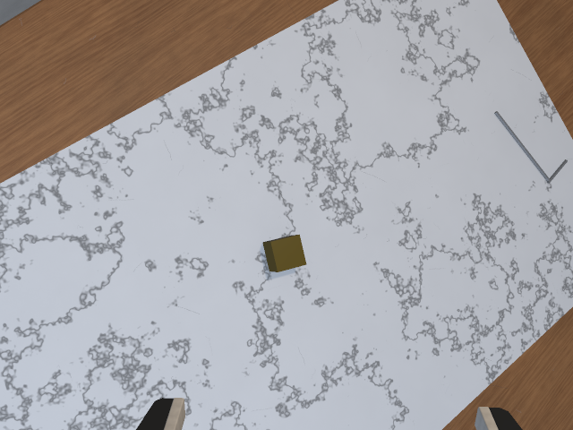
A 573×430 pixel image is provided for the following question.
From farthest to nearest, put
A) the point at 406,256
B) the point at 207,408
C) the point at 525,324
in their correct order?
1. the point at 525,324
2. the point at 406,256
3. the point at 207,408

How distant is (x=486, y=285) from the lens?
1.508 feet

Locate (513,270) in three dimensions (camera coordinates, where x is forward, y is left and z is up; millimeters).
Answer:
(469, -203, -50)

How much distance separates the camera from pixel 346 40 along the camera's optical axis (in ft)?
1.428

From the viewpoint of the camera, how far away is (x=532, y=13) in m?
0.500

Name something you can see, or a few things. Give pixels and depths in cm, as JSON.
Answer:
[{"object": "hex key", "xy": [527, 152], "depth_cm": 47.9}, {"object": "cube", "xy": [284, 253], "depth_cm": 38.2}]

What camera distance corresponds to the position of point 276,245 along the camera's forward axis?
0.381m

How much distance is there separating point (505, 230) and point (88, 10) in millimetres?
383

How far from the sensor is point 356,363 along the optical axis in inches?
16.45

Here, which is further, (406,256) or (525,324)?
(525,324)

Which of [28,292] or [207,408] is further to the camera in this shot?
[207,408]

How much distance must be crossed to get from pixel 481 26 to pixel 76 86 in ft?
1.147

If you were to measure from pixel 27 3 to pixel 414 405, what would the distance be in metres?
0.913

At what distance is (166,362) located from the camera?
375mm

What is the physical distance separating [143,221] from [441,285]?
0.817 ft

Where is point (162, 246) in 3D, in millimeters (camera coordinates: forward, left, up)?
(379, 88, -23)

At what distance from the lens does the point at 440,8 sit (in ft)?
1.526

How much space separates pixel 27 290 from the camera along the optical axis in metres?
0.352
